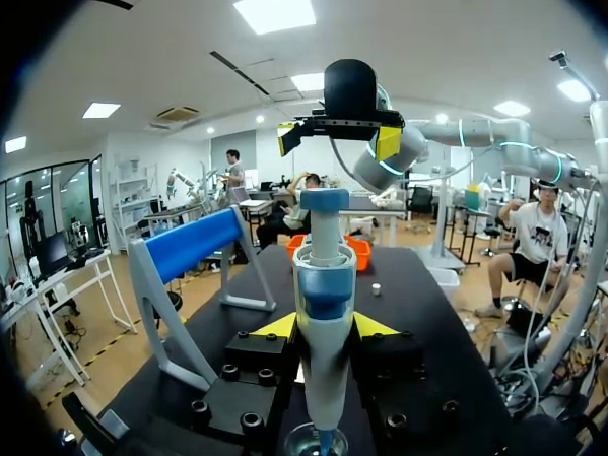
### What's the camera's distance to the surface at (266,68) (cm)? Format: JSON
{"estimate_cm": 230.0}

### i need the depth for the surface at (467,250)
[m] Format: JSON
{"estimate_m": 2.649}

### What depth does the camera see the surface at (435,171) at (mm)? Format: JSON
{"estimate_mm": 2398}

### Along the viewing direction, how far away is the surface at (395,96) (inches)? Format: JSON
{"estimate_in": 127.6}

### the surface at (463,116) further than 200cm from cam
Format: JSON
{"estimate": true}

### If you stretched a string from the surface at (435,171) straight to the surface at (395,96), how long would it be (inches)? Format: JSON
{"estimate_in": 75.4}

